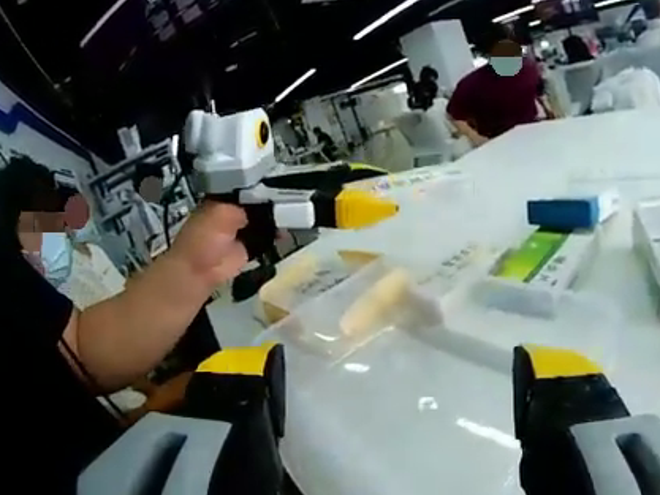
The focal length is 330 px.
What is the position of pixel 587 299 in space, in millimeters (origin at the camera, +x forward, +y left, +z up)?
(232, -224, -56)

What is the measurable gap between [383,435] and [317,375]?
113mm

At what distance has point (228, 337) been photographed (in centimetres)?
48.2

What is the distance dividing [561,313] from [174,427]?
293 mm

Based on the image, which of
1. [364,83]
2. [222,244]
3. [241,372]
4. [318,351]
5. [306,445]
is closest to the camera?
[241,372]

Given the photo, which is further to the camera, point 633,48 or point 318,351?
point 633,48

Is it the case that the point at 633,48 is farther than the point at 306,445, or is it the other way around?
the point at 633,48

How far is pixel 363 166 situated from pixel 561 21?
3458mm

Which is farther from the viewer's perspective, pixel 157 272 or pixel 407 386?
pixel 157 272

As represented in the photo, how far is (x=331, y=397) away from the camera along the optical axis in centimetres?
28.9

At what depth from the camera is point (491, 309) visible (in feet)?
0.972

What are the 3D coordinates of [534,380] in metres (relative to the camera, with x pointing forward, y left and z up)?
(0.072, -0.051, -0.038)

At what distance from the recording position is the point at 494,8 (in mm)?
3814

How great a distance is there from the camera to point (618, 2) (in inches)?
103.83

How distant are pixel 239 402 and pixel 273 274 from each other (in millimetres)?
556

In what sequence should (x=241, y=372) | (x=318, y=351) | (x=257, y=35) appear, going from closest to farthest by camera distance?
(x=241, y=372) → (x=318, y=351) → (x=257, y=35)

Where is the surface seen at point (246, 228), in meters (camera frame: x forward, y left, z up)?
(0.313, 0.080, 0.016)

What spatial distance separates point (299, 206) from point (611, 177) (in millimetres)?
490

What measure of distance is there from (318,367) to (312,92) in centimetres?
540.5

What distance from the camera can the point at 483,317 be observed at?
29.3cm

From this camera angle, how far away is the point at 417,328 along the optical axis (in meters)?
0.328

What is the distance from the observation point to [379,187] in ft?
0.984

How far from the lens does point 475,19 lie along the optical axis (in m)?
4.087
